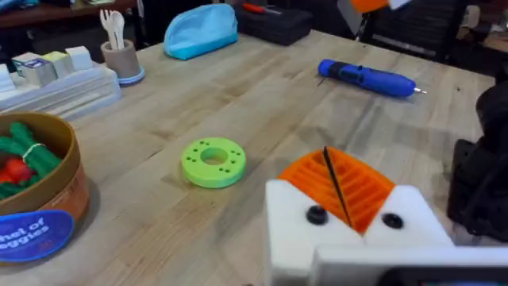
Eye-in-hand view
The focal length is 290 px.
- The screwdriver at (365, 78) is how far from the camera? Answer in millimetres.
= 615
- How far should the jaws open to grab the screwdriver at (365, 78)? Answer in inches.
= 1.7
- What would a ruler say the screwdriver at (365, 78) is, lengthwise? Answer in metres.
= 0.245
